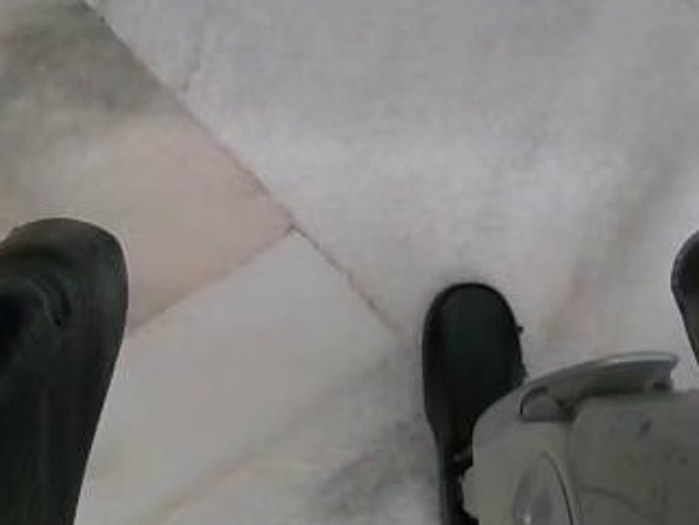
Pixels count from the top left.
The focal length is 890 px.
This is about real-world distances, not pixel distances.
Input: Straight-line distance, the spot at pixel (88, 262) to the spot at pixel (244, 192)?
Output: roughly 557 millimetres
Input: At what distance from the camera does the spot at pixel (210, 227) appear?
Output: roughly 643 millimetres
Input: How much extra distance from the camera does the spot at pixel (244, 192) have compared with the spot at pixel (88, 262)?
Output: roughly 552 millimetres
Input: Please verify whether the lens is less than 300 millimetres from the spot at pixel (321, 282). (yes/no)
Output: no
